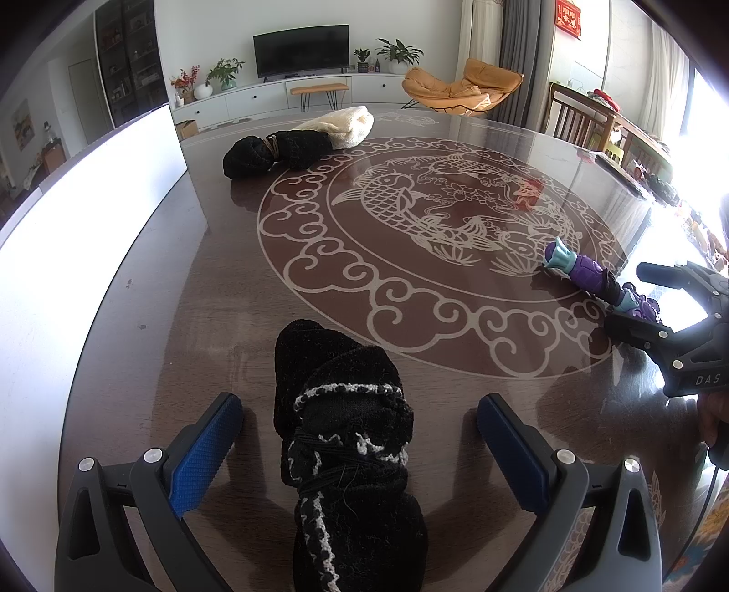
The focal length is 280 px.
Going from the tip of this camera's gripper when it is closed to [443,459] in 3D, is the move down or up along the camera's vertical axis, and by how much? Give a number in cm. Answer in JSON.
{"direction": "down", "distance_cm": 2.4}

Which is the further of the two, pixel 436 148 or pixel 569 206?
pixel 436 148

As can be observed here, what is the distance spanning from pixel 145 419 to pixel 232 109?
2929 millimetres

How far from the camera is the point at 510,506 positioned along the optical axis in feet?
0.278

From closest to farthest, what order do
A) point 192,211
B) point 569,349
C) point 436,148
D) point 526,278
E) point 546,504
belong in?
1. point 546,504
2. point 569,349
3. point 526,278
4. point 192,211
5. point 436,148

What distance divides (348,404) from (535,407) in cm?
9.6

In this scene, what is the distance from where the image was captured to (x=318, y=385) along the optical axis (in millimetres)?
79

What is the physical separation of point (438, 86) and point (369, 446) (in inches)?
86.49

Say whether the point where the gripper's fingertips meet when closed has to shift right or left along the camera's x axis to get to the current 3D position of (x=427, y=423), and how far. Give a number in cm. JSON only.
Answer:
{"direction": "right", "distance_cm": 3.0}

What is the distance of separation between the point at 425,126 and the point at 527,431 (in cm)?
43.5

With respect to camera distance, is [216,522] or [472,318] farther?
[472,318]

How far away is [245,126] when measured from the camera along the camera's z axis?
388 mm

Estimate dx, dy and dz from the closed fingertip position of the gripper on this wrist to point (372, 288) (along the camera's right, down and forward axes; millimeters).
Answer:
(8, -50, 22)

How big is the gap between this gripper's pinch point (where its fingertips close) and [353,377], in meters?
0.053

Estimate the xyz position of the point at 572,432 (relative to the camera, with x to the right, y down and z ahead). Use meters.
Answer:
(0.106, 0.057, 0.100)

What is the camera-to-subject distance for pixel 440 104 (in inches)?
54.26

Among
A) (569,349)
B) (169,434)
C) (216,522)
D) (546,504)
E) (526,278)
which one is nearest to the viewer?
(546,504)

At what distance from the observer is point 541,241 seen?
0.603 feet

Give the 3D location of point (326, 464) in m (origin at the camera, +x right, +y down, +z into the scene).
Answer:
(-0.008, 0.039, 0.067)

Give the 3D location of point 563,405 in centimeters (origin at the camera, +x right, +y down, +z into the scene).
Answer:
(10.4, 4.5, 10.9)

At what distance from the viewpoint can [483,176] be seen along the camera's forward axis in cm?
24.6

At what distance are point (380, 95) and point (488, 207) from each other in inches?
105.45

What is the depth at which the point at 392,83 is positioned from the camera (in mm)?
1919

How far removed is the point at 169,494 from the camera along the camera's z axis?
0.163 feet

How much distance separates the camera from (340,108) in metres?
2.094

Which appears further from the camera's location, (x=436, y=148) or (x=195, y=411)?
(x=436, y=148)

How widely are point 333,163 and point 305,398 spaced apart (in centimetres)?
24.9
